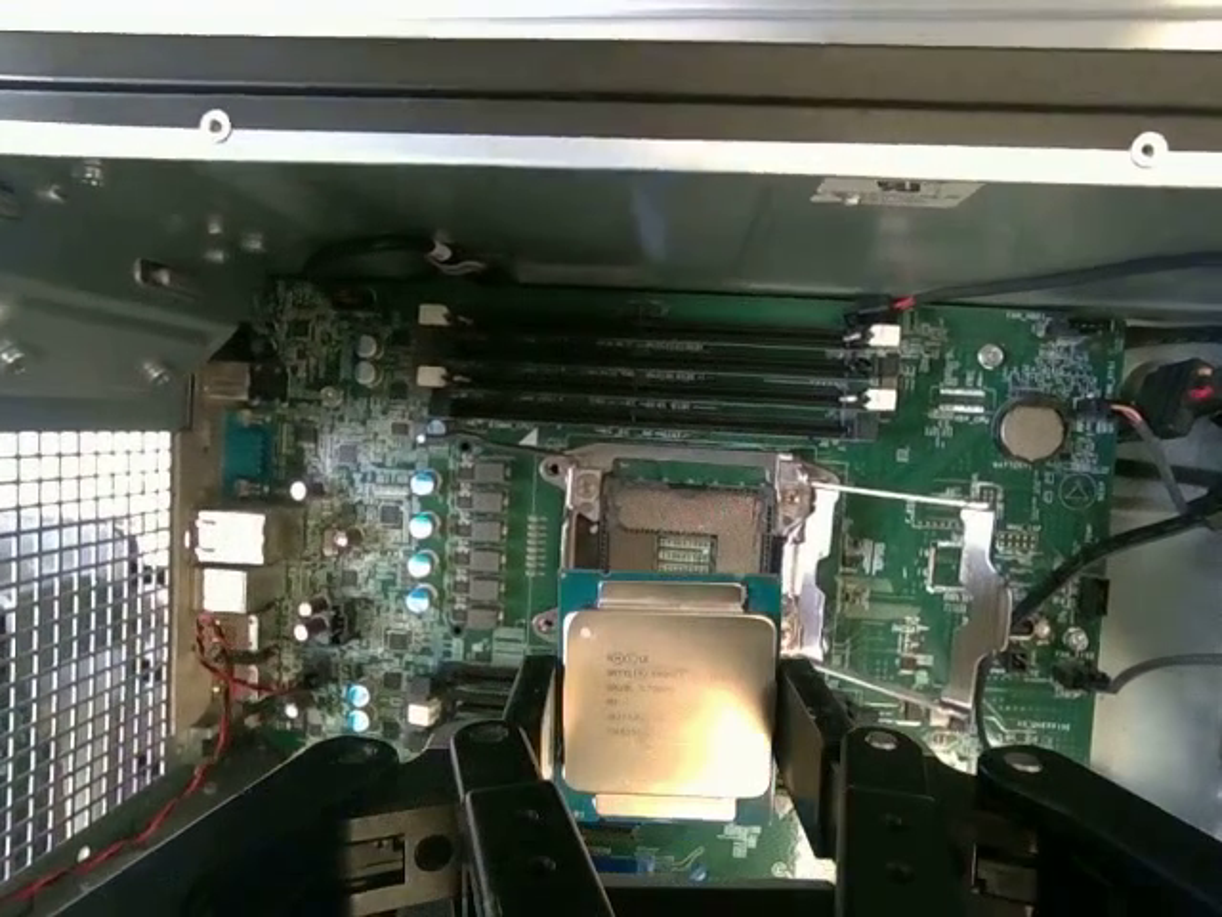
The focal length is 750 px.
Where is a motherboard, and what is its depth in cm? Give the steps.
Position in the image: (485, 476)
Endpoints: (196, 559), (1104, 607)
Apparent size = √((1104 − 196)² + (607 − 559)²) = 909 px
Actual size ≈ 30.6 cm
Distance from the camera = focal length × actual size / apparent size = 750 × 30.6 / 909 = 25.2 cm
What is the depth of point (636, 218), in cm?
18.3
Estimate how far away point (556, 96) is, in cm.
11.1
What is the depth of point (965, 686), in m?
0.21
